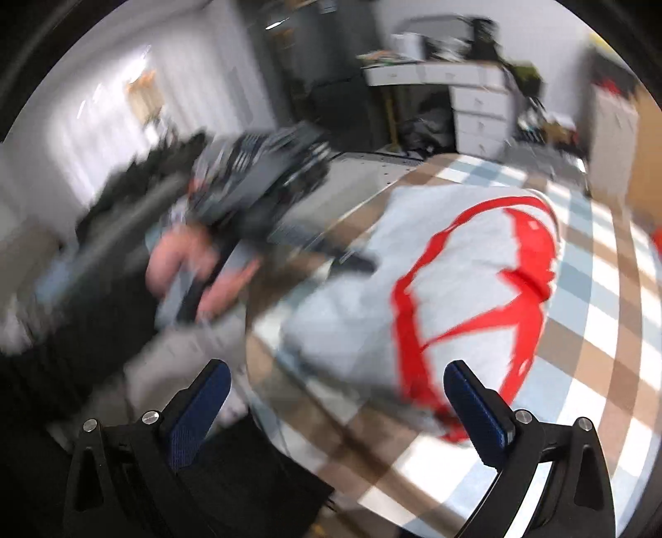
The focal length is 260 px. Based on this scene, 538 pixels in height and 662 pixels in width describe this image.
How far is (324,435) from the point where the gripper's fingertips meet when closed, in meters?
0.166

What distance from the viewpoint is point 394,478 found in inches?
7.56

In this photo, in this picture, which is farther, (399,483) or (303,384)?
(303,384)

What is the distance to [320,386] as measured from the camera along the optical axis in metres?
0.278

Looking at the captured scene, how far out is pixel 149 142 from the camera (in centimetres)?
206.2

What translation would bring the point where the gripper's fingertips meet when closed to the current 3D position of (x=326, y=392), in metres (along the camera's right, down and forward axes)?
(-0.014, 0.083, 0.144)

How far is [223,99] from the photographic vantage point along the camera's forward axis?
2.391 m

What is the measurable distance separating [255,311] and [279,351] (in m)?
0.089

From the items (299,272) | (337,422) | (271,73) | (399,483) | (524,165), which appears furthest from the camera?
(271,73)

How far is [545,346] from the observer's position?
22.0 centimetres

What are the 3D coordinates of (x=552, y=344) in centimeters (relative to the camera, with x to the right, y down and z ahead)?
(25.0, 6.8, 21.6)

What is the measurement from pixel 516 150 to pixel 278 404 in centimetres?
145.2

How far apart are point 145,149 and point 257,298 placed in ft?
10.398

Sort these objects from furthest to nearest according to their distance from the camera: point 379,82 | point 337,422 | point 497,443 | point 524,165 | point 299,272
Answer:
point 379,82 > point 524,165 > point 299,272 > point 337,422 > point 497,443

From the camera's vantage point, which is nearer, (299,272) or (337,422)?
(337,422)

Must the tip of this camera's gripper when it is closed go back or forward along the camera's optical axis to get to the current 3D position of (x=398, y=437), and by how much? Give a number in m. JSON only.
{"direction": "forward", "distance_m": 0.091}

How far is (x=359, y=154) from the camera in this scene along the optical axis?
2.029m

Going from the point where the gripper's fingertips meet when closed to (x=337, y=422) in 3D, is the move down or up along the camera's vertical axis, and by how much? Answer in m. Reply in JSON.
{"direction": "down", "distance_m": 0.108}

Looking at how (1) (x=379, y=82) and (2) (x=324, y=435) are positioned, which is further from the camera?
(1) (x=379, y=82)

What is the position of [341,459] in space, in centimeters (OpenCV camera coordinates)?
(0.4, 17.7, 21.8)

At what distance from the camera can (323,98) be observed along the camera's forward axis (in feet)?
5.693

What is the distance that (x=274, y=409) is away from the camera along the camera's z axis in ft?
0.892

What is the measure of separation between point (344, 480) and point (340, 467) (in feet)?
0.048

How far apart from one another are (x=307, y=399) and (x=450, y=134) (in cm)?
187.3

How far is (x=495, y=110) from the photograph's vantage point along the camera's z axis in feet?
3.373

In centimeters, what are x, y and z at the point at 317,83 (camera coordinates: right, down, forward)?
(-17.1, -167.4, 162.7)

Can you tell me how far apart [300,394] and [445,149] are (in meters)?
1.931
